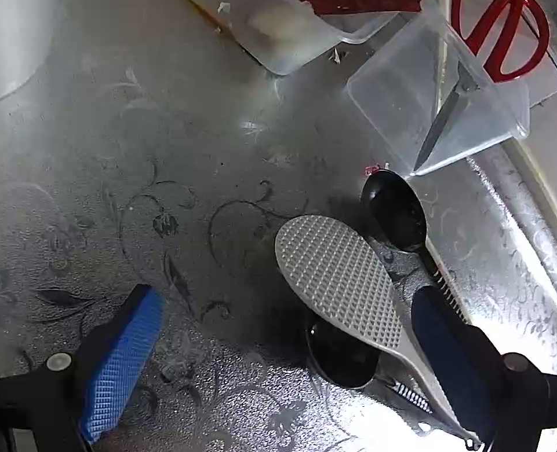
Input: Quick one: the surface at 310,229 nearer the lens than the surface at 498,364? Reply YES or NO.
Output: NO
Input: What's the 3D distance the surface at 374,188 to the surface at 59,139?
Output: Roughly 15.6 cm
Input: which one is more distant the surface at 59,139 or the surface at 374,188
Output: The surface at 374,188
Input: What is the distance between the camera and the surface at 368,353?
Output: Roughly 15.0 cm
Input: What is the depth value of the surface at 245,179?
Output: Roughly 16.8 cm
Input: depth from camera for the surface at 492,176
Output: Roughly 28.9 cm
